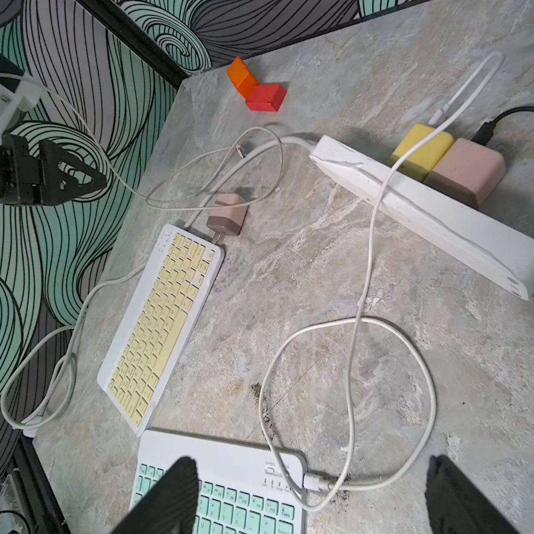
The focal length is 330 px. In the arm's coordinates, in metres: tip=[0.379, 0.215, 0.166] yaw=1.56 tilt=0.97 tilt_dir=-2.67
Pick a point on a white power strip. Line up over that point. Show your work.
White power strip: at (460, 226)
Spot straight below the gripper: (443, 444)
Error right in the picture: about 0.038 m
Error up in the picture: about 0.125 m
Picture right, in the arm's axes = (cos(yaw), sin(yaw)) = (cos(1.56), sin(1.56)) = (0.011, 1.000)
Picture up, in the arm's axes = (-sin(yaw), cos(yaw)) = (-1.000, 0.011)
Move = error right * picture right + error up * picture up = 0.038 * (0.011, 1.000) + 0.125 * (-1.000, 0.011) = (-0.125, 0.039) m
New position = tip + move = (0.379, 0.215) + (-0.125, 0.039) = (0.254, 0.254) m
Distance to move = sqrt((-0.125)^2 + 0.039^2) = 0.131 m
Already lined up (within 0.02 m)? 0.131 >= 0.02, so no
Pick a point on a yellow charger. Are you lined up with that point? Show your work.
Yellow charger: at (425, 153)
Spot straight below the gripper: (443, 444)
Error right in the picture: about 0.020 m, after correcting for the viewing angle (in raw pixels, the point is left of the landing spot)
Error up in the picture: about 0.202 m
Picture right, in the arm's axes = (cos(yaw), sin(yaw)) = (cos(1.56), sin(1.56)) = (0.011, 1.000)
Picture up, in the arm's axes = (-sin(yaw), cos(yaw)) = (-1.000, 0.011)
Move = error right * picture right + error up * picture up = 0.020 * (0.011, 1.000) + 0.202 * (-1.000, 0.011) = (-0.202, 0.022) m
New position = tip + move = (0.379, 0.215) + (-0.202, 0.022) = (0.177, 0.237) m
Distance to move = sqrt((-0.202)^2 + 0.022^2) = 0.203 m
Lined up (within 0.02 m)? 0.203 >= 0.02, so no
